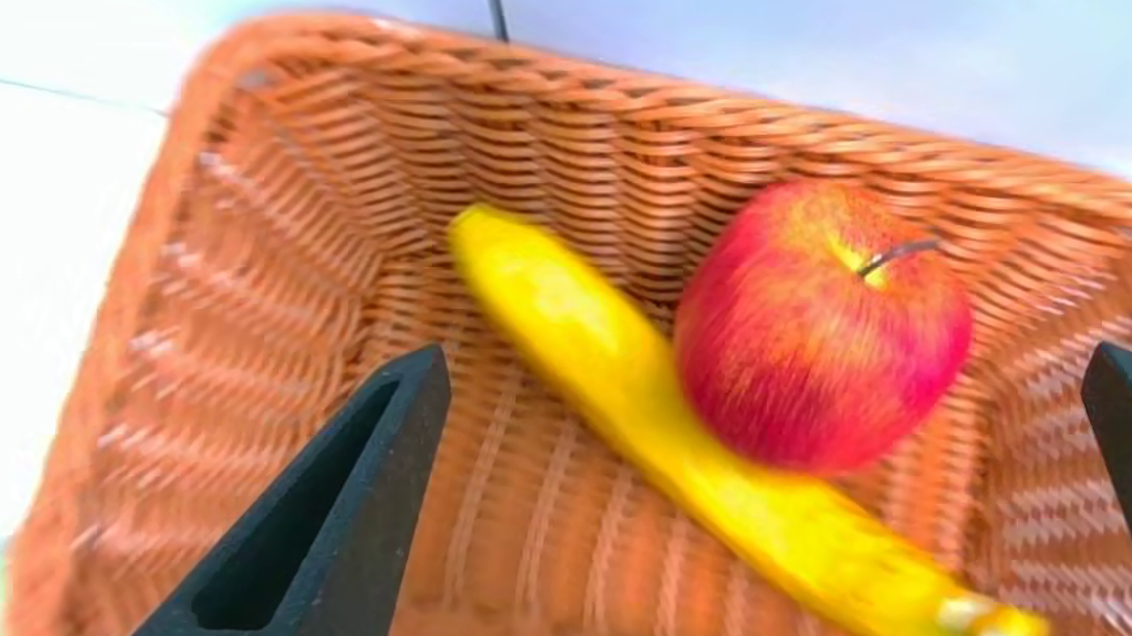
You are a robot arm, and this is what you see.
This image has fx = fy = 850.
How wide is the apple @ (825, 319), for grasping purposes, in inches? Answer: roughly 3.0 in
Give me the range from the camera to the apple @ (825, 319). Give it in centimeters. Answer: roughly 22.3 cm
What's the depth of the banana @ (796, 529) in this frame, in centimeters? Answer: roughly 25.5 cm
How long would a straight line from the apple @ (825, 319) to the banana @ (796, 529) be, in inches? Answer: roughly 2.7 in
